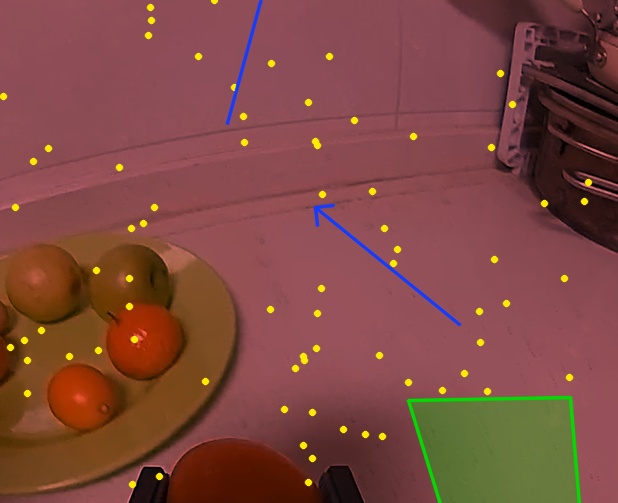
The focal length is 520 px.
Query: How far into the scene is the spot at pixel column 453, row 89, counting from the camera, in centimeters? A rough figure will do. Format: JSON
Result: {"result_cm": 50}
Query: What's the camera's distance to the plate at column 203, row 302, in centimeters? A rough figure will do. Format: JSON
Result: {"result_cm": 30}
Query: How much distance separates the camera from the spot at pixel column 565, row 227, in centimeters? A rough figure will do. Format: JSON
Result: {"result_cm": 45}
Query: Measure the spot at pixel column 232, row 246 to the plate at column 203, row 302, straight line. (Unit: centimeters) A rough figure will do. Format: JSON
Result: {"result_cm": 10}
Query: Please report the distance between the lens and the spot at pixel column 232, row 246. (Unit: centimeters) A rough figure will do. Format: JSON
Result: {"result_cm": 39}
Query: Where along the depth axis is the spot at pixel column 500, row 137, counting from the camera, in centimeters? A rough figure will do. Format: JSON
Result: {"result_cm": 53}
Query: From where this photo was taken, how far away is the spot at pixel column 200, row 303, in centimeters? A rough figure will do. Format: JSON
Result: {"result_cm": 30}
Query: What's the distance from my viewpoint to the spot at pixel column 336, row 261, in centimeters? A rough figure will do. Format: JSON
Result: {"result_cm": 38}
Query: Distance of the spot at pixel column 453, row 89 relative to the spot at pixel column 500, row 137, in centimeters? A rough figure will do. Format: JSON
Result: {"result_cm": 8}
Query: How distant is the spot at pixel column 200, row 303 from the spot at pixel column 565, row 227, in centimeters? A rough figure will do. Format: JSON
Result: {"result_cm": 35}
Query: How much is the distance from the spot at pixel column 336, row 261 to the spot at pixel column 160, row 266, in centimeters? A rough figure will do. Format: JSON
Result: {"result_cm": 14}
